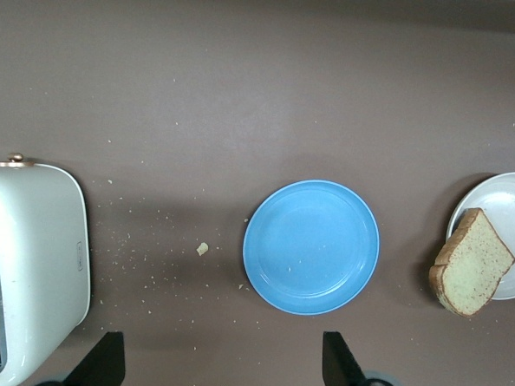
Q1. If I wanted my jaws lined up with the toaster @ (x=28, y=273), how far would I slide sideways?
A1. 19.8 centimeters left

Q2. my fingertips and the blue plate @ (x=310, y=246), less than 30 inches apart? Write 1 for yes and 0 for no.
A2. 1

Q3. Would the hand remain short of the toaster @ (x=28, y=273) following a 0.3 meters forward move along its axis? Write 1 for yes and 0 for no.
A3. 0

